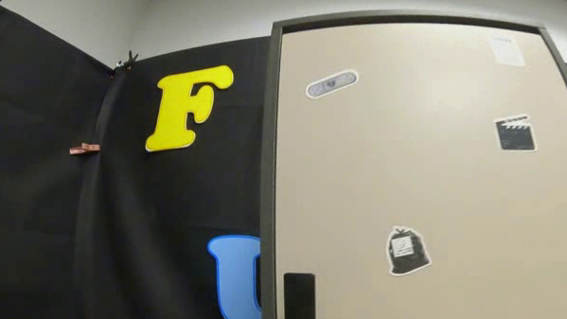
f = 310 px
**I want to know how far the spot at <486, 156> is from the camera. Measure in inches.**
10.7 inches

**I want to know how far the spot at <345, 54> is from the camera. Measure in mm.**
358 millimeters

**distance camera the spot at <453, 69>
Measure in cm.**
30.9 centimeters

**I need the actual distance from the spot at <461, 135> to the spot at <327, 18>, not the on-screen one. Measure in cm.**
24.1 centimeters

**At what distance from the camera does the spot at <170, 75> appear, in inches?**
37.6 inches

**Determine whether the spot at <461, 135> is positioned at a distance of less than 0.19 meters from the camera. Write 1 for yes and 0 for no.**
0

